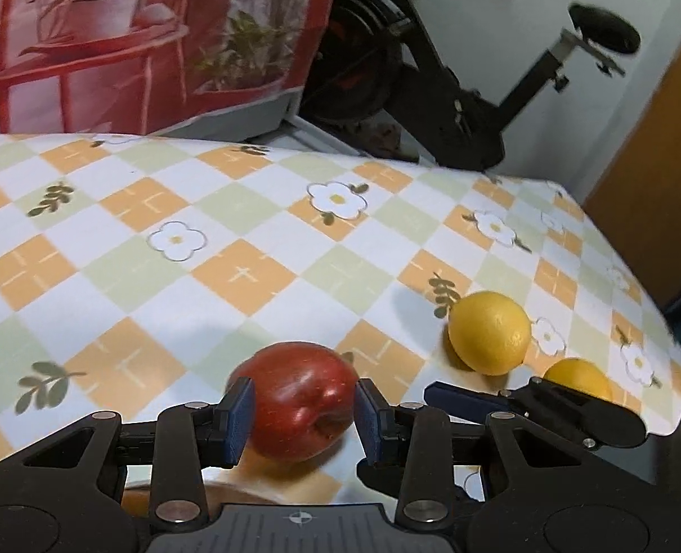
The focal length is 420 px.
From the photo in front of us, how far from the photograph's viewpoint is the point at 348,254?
33.9cm

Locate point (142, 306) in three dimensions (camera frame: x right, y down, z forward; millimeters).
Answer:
(-126, 19, 248)

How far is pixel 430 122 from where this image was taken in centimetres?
122.8

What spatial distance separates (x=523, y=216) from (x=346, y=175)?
0.749 ft

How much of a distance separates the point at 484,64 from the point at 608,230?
2.473 ft

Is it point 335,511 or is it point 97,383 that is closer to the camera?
point 335,511

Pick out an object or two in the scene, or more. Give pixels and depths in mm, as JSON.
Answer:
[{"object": "glossy red apple", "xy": [299, 406], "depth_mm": 181}]

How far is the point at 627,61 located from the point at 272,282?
1.350 metres

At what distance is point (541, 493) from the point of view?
0.061m

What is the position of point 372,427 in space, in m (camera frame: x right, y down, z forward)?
(0.009, 0.042, 0.112)

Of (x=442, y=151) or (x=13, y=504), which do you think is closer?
(x=13, y=504)

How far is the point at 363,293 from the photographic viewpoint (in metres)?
0.314

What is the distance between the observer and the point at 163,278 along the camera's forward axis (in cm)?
26.7

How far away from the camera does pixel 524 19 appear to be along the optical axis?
107.9cm

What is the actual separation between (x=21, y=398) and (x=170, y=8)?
79.0 centimetres

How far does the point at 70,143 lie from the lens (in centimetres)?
33.9

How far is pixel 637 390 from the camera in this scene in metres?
0.333

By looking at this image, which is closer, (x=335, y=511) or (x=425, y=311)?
(x=335, y=511)
